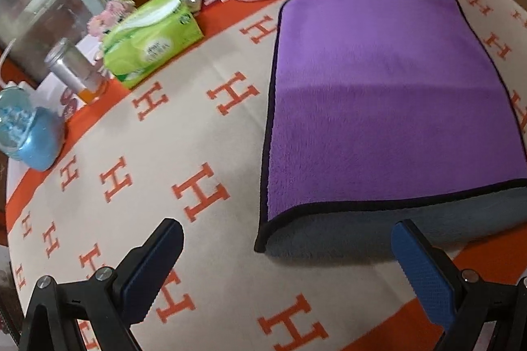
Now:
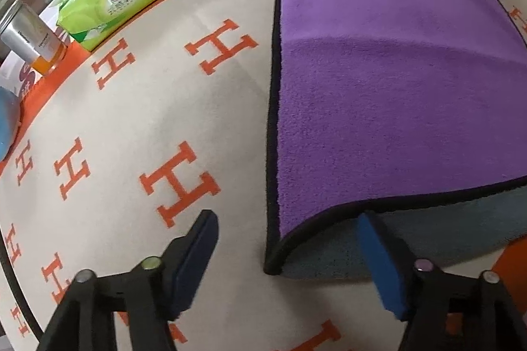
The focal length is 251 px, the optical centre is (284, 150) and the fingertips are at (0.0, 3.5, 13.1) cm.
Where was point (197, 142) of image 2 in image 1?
[215, 163]
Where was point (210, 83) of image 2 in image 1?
[224, 121]
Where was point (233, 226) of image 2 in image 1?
[236, 220]
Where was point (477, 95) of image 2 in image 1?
[432, 122]
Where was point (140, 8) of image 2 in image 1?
[170, 57]
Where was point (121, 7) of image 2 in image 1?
[155, 56]
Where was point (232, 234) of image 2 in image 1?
[235, 226]
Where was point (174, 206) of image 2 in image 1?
[196, 207]
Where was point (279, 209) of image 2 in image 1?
[267, 209]
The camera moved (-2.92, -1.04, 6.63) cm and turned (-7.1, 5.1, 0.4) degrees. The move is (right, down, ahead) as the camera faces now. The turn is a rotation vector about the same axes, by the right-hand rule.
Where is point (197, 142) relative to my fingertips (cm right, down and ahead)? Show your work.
In image 1: (215, 163)
Lens distortion: too large to triangulate
Depth by eye ≈ 16.1 cm
Right of the camera ≈ -5.8 cm
Down from the camera ≈ -0.5 cm
Offset = (right, down, depth) - fingertips = (-5.8, -0.5, 16.1) - (0.0, 3.5, 13.1) = (-5.8, -4.0, 3.0) cm
Between the fingers? no
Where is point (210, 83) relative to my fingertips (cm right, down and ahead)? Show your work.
In image 1: (224, 121)
Lens distortion: too large to triangulate
Depth by eye ≈ 17.4 cm
Right of the camera ≈ -5.4 cm
Down from the camera ≈ -4.9 cm
Offset = (right, down, depth) - fingertips = (-5.4, -4.9, 17.4) - (0.0, 3.5, 13.1) = (-5.4, -8.4, 4.3) cm
Between the fingers? no
